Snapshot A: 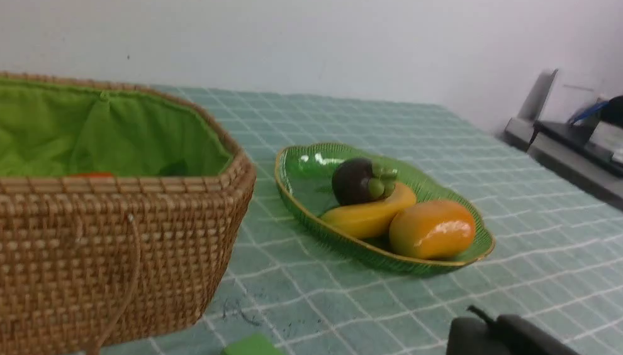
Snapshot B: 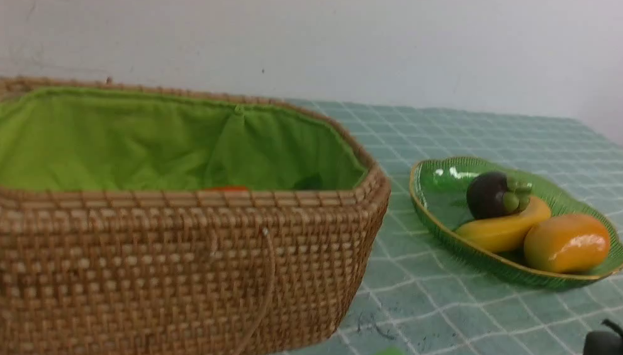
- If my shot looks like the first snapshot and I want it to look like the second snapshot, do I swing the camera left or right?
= left
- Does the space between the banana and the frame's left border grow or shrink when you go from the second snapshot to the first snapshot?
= shrink
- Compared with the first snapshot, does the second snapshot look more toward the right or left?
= left
